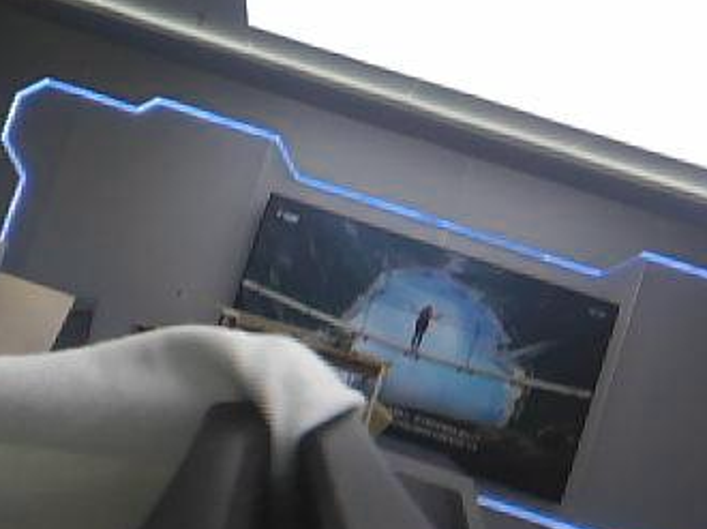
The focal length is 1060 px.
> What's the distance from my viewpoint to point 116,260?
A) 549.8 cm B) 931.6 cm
A) 549.8 cm
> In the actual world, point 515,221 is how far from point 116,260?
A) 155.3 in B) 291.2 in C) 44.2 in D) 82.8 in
D) 82.8 in
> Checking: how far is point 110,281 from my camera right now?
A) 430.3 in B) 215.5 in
B) 215.5 in
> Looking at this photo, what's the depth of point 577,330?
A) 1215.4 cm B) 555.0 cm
B) 555.0 cm
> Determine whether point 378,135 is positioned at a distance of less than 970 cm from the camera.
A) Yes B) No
A) Yes
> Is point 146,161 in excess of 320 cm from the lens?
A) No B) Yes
B) Yes
